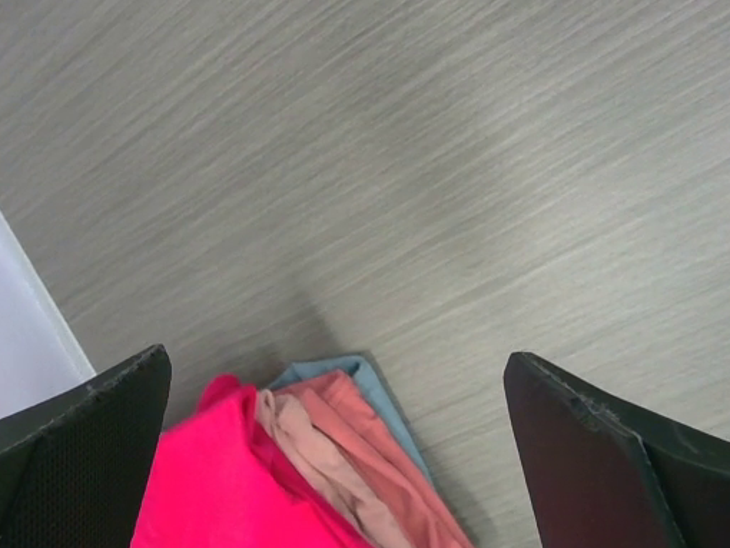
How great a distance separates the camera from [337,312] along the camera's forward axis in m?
0.43

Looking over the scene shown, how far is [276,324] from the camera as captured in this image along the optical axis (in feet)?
1.45

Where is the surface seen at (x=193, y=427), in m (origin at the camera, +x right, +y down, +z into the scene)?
(-0.113, 0.102, 0.367)

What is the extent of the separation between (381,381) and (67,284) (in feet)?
0.94

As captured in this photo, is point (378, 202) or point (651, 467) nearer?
point (651, 467)

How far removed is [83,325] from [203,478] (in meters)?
0.21

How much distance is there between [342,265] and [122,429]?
310mm

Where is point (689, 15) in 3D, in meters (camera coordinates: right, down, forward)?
(0.194, -0.155, 0.340)

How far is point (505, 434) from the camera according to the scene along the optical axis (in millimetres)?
415

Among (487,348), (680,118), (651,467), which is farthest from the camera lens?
(487,348)

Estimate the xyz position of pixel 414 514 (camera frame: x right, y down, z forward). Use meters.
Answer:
(0.035, 0.172, 0.398)

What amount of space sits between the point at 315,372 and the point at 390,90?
0.698 feet

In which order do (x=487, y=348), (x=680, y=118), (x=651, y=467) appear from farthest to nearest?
(x=487, y=348) → (x=680, y=118) → (x=651, y=467)

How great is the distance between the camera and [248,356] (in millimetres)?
454

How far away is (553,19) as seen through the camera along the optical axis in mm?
357

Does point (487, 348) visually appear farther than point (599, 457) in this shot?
Yes

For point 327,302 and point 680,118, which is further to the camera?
point 327,302

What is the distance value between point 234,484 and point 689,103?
368mm

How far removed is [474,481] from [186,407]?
24.7 centimetres

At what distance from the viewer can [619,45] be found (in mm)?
351

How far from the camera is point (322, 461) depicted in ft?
1.25

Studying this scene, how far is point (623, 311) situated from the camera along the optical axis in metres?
0.38

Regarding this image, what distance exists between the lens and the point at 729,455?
0.08 meters
